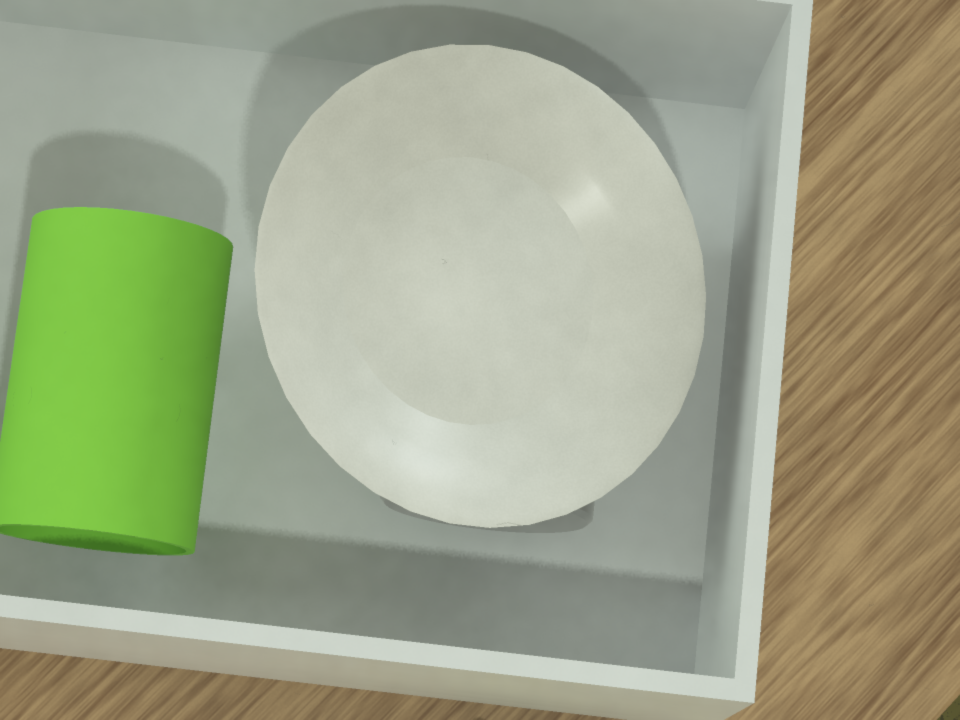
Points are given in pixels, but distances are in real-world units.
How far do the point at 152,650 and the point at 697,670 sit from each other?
0.210 m

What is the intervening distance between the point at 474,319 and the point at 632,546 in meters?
0.138

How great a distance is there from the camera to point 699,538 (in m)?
0.945

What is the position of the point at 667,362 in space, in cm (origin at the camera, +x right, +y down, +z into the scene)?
(6.8, 0.1, 86.9)

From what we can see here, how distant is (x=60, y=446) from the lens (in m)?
0.834

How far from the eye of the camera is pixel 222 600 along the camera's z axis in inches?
36.69

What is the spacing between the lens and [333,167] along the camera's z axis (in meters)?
0.833

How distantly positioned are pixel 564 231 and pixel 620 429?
7.6 centimetres

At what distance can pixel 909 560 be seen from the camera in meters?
0.949

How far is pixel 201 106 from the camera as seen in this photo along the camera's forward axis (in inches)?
38.44

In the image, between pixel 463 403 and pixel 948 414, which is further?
pixel 948 414

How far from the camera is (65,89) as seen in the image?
97.6 cm

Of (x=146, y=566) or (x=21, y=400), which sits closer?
(x=21, y=400)

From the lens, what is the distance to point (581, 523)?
897 millimetres

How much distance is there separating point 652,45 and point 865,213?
12.2cm

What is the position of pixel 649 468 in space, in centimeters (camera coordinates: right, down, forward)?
(6.7, 4.3, 95.0)

